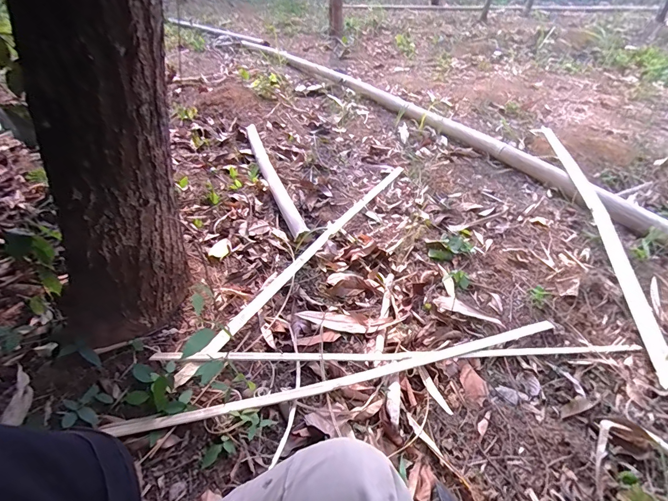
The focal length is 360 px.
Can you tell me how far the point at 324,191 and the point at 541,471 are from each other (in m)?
0.94

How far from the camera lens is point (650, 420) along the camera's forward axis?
0.65 m

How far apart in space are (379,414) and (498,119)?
5.452 ft

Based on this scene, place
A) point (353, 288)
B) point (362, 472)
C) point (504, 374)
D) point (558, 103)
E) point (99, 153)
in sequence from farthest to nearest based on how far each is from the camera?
point (558, 103)
point (353, 288)
point (504, 374)
point (99, 153)
point (362, 472)

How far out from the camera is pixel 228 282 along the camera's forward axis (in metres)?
0.88

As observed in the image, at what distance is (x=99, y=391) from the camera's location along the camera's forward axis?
647 millimetres

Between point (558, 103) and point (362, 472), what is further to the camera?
point (558, 103)

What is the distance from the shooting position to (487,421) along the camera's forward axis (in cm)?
63.9

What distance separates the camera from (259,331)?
2.552ft

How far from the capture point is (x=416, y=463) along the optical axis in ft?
1.95

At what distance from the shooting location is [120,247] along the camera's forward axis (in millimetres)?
644

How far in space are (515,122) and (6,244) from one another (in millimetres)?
2118

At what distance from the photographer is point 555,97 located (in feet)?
6.84

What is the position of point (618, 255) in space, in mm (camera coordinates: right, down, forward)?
(743, 12, 950)

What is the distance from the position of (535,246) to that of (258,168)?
945 mm

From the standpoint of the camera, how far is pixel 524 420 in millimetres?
643

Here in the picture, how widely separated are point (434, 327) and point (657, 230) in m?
0.68

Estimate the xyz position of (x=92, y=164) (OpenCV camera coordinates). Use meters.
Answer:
(-0.375, -0.133, 0.563)

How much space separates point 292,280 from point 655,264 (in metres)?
0.92

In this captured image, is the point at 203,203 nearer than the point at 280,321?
No

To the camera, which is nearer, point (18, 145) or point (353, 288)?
point (353, 288)

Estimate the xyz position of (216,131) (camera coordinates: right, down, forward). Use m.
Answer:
(-0.546, -0.550, 1.677)

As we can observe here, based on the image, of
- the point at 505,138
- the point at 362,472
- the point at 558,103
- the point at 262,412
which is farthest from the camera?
the point at 558,103
